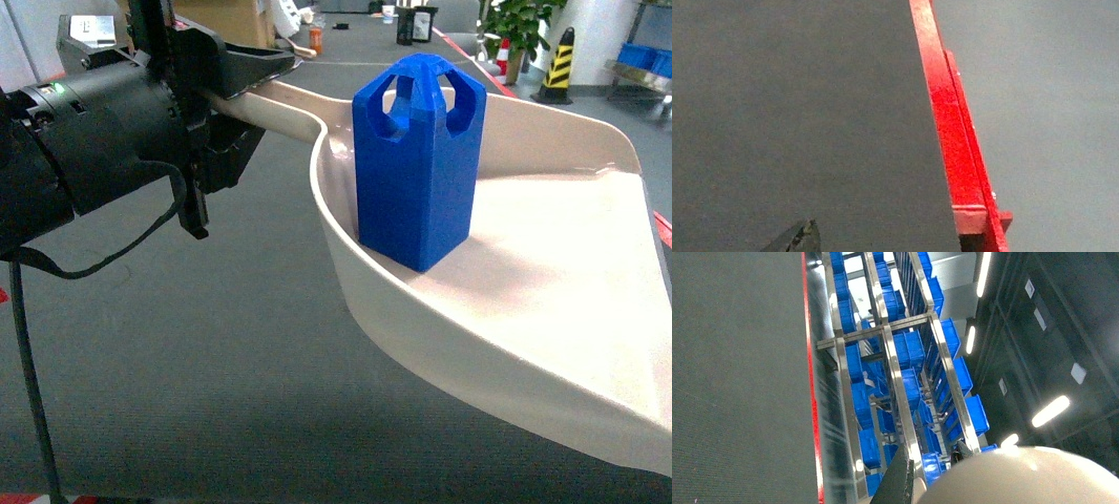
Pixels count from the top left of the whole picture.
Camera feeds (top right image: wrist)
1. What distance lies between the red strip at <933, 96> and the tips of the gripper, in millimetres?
374 millimetres.
